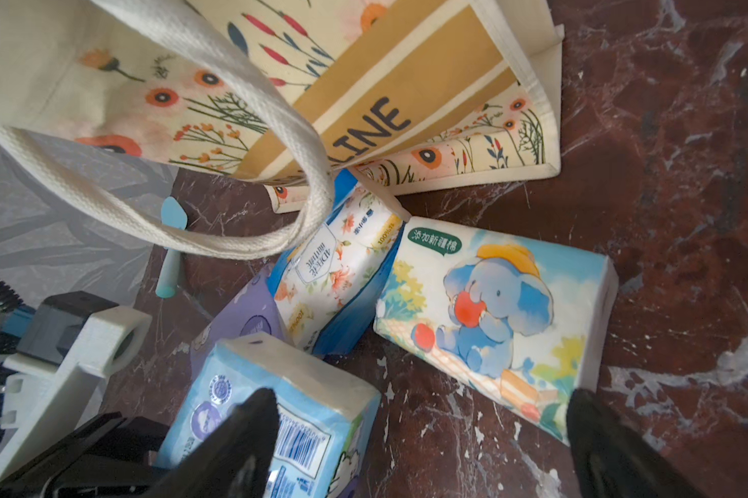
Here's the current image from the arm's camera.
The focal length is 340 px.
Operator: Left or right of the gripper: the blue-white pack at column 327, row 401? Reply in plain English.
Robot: For alignment with the blue-white pack at column 327, row 401, the direction of travel is left.
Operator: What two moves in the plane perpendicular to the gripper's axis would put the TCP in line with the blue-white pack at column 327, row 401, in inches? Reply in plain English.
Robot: To line the gripper up with the blue-white pack at column 327, row 401 in its own frame, it should move 2.1 in to the left and 3.5 in down.
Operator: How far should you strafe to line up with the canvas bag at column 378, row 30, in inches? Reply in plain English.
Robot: The left/right displacement of the canvas bag at column 378, row 30 relative to the tool tip is 0.9 in to the left.
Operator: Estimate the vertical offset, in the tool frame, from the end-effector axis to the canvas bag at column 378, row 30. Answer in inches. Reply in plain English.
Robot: In the gripper's own frame, the vertical correction needed to align with the canvas bag at column 378, row 30 is 3.4 in up.
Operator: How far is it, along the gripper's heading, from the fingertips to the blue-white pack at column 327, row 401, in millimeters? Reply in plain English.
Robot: Projected onto the approach axis, the distance from the fingertips to the blue-white pack at column 327, row 401 comes to 64 mm.
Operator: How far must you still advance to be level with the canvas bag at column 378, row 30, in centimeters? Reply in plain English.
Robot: Along the tool axis, the canvas bag at column 378, row 30 sits beyond the tool tip by 13.6 cm.
